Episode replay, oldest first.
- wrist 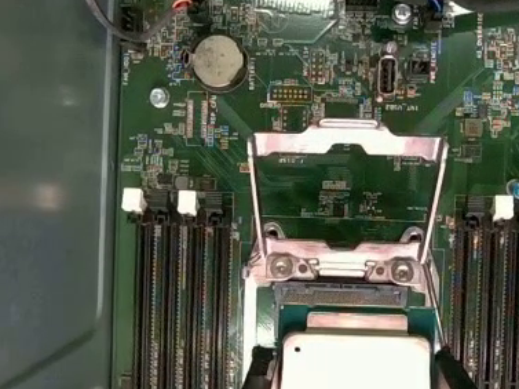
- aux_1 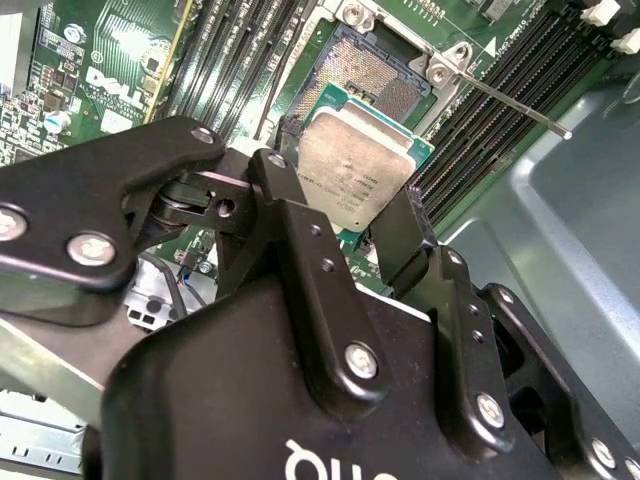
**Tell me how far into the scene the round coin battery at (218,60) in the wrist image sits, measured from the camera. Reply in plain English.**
Somewhere near 211 millimeters.

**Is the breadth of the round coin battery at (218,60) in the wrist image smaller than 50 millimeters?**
Yes.

